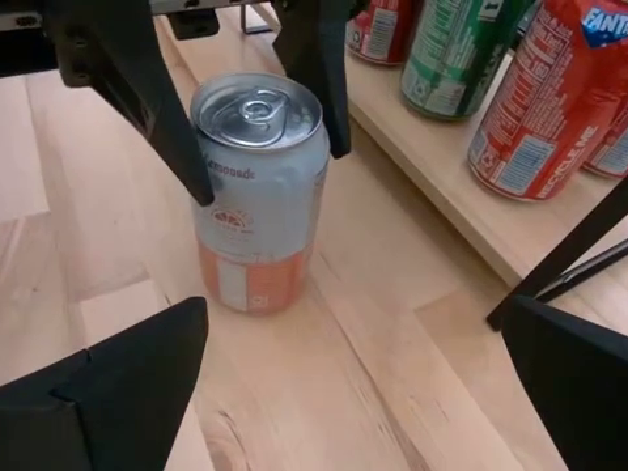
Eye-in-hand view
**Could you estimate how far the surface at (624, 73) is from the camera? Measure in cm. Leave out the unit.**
19.7

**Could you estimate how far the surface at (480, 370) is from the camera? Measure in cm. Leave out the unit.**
24.3

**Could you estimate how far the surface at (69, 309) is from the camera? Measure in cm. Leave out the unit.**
23.9

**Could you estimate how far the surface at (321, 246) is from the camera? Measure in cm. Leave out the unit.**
28.9

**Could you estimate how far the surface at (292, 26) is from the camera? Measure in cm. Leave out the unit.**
19.6

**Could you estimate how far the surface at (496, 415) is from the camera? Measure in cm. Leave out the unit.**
22.7

